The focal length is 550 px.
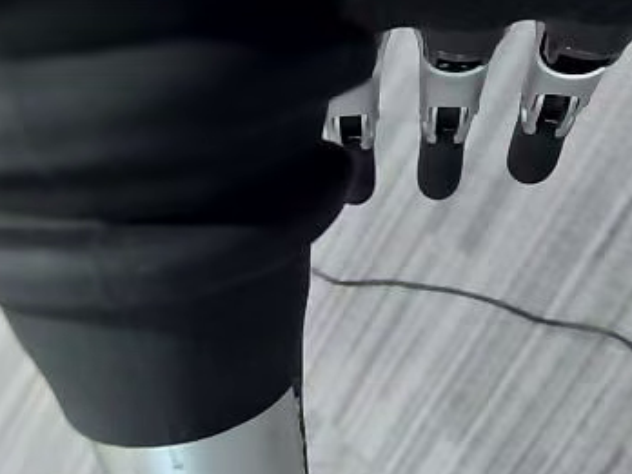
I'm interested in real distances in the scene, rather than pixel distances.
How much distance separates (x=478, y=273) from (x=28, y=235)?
0.80 meters

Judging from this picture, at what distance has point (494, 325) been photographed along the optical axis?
76.2cm

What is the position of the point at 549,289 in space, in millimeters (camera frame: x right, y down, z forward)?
(322, 71, 733)

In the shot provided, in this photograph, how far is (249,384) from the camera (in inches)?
3.13

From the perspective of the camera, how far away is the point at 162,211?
0.06 meters

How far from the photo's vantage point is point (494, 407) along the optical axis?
2.332 feet

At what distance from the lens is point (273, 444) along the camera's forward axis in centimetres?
12.7

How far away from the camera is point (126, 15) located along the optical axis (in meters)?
0.06

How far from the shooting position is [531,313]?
736mm

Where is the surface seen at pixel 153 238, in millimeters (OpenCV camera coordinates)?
(-18, 0, 63)

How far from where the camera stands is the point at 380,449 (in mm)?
798

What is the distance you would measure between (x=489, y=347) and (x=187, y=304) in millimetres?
750

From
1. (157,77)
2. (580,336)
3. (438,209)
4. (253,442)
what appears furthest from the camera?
(438,209)

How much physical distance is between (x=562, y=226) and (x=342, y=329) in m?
0.40

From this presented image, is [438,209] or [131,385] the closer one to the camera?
[131,385]

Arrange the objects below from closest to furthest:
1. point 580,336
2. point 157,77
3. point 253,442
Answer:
point 157,77, point 253,442, point 580,336

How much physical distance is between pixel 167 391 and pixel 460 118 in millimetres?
139

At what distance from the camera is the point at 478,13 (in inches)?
3.33

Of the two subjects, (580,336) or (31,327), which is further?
(580,336)

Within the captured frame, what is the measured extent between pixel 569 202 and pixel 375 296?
0.34 metres

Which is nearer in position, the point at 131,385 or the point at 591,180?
the point at 131,385

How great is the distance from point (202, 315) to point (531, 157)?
184 mm

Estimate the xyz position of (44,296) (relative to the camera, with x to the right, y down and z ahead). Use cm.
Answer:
(-3.2, 0.7, 6.8)
